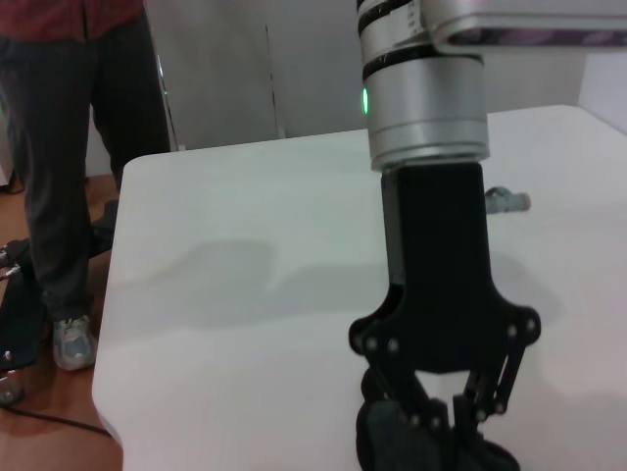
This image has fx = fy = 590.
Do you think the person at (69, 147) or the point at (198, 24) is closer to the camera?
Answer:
The person at (69, 147).
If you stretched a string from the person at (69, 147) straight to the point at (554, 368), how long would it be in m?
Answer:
1.021 m.
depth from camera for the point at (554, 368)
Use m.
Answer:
0.401 m.
